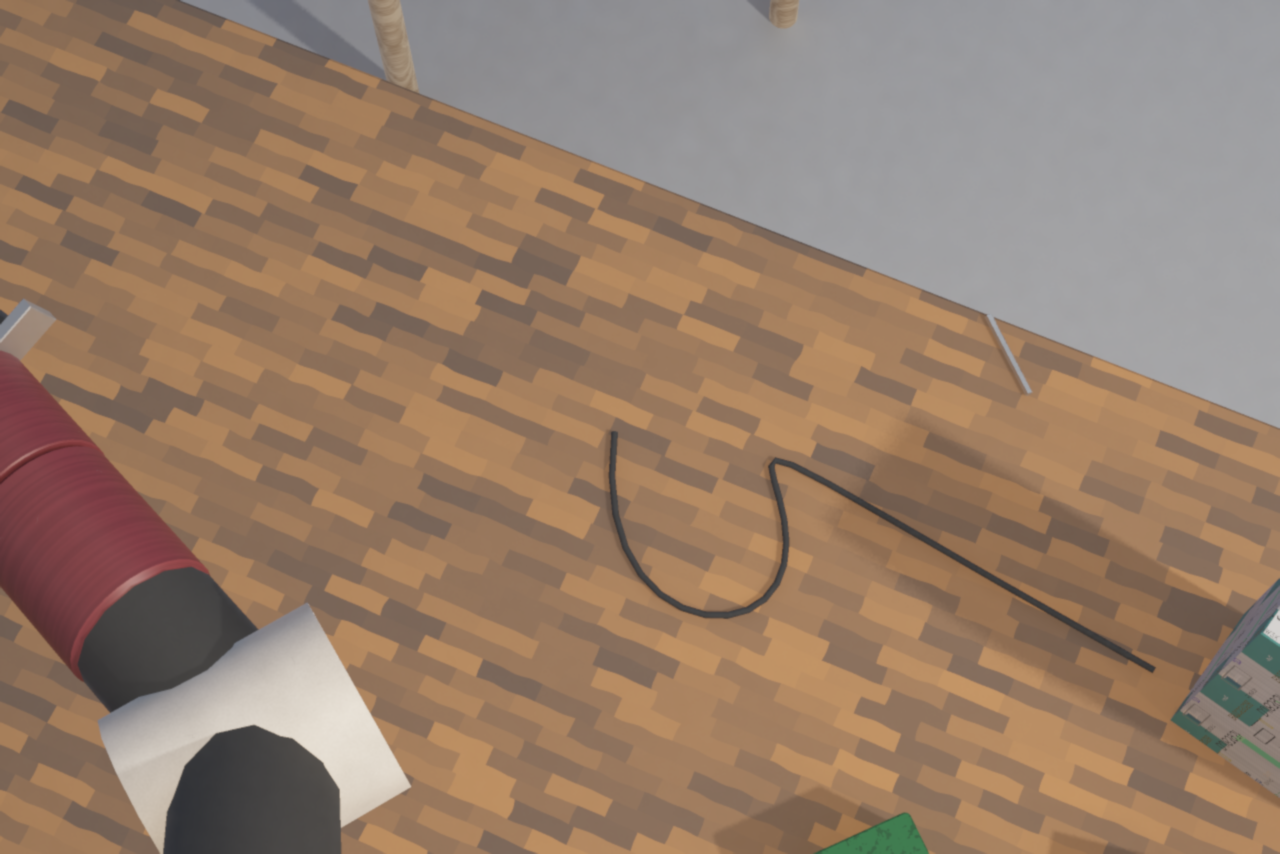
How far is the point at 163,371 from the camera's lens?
1.126 metres

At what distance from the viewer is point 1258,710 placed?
3.179 feet

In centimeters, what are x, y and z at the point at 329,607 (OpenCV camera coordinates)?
(-15.8, 9.2, 108.0)

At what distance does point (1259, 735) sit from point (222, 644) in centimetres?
50.0

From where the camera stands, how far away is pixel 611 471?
110.1 cm

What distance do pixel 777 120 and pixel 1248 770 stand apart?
1124 mm

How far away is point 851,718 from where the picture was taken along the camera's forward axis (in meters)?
1.058

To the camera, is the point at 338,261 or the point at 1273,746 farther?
the point at 338,261

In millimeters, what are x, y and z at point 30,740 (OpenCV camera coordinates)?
(-304, 156, 1057)

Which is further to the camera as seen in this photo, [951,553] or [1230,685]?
[951,553]

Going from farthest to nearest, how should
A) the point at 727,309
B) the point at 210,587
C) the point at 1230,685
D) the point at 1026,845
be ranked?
the point at 727,309, the point at 1026,845, the point at 1230,685, the point at 210,587

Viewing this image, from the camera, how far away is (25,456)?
809 mm

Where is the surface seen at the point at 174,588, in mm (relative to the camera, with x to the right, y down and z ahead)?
(-172, 60, 781)

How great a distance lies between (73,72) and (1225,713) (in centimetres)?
70.8

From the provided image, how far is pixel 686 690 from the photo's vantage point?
106.4cm

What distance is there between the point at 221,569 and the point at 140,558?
11.99 inches

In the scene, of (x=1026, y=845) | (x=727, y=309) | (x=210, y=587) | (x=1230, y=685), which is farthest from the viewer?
(x=727, y=309)

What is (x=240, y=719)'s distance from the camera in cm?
73.9

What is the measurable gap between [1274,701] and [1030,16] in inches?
49.60

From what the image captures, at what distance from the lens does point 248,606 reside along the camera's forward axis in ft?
3.546

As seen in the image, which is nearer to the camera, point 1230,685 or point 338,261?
point 1230,685

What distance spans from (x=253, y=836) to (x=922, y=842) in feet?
1.351

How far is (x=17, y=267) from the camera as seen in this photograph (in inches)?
45.18
